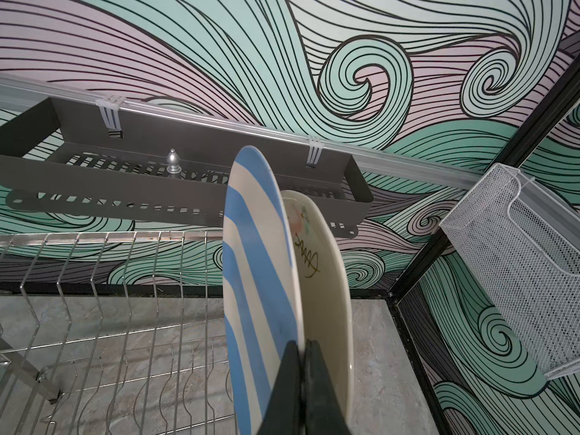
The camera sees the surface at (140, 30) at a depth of 11.7 in.
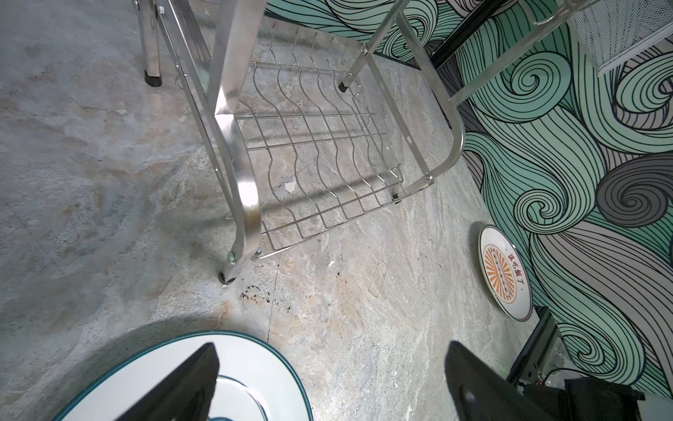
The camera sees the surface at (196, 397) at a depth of 3.0 in.
